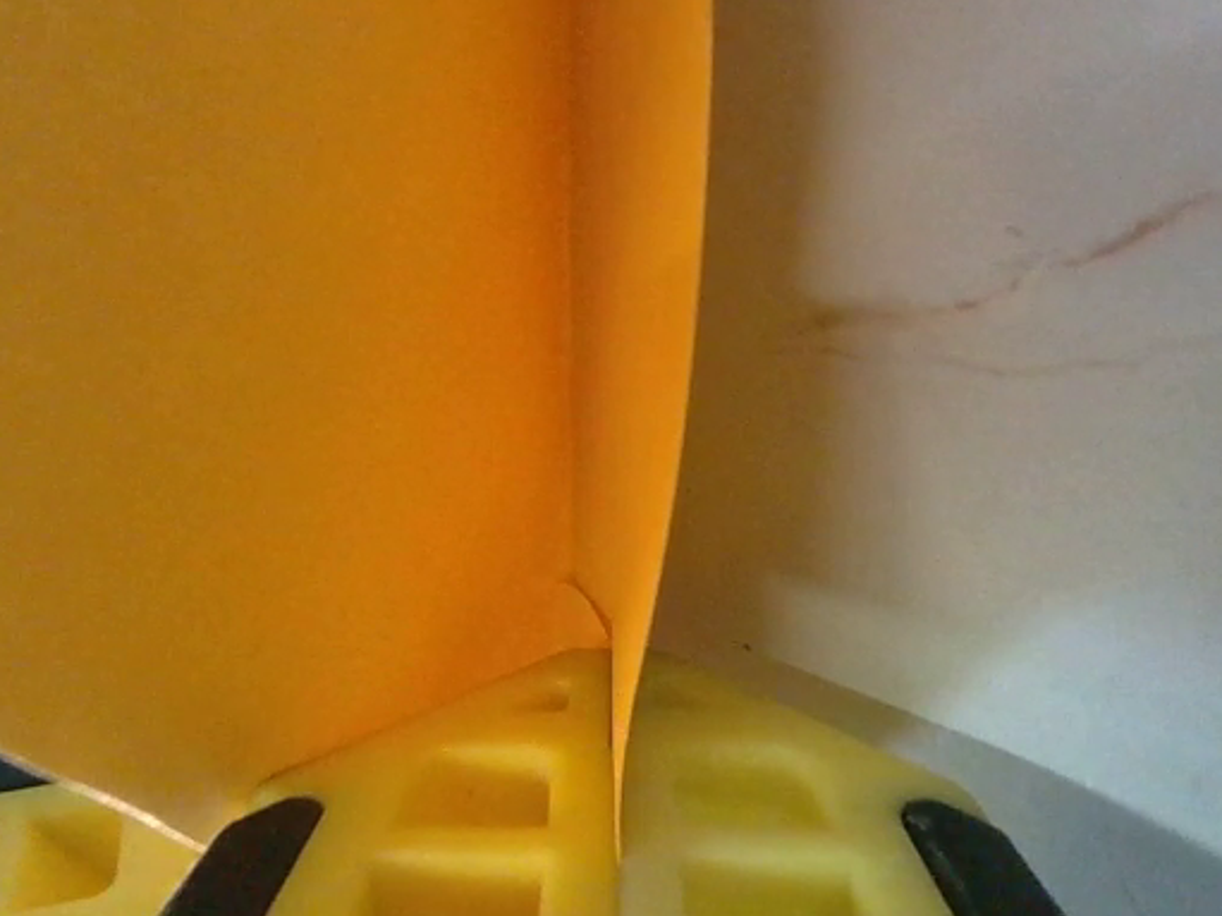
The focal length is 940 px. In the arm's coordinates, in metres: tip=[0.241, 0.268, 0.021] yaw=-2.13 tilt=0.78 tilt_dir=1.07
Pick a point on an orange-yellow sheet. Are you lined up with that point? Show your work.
Orange-yellow sheet: pixel (273, 115)
Going straight down, the gripper lands at: (679, 644)
Gap right in the picture ≈ -0.016 m
Gap up in the picture ≈ 0.058 m
Picture right, in the arm's axes = (cos(yaw), sin(yaw)) = (cos(-2.13), sin(-2.13)) = (-0.531, -0.848)
Picture up, in the arm's axes = (-sin(yaw), cos(yaw)) = (0.848, -0.531)
Move = gap right × picture right + gap up × picture up = -0.016 × (-0.531, -0.848) + 0.058 × (0.848, -0.531) = (0.058, -0.017) m
Goal = tip + move = (0.241, 0.268) + (0.058, -0.017) = (0.299, 0.251) m
Distance to move = √(0.058² + (-0.017)²) = 0.060 m
Lined up (within 0.02 m)? 0.060 ≥ 0.02, so no
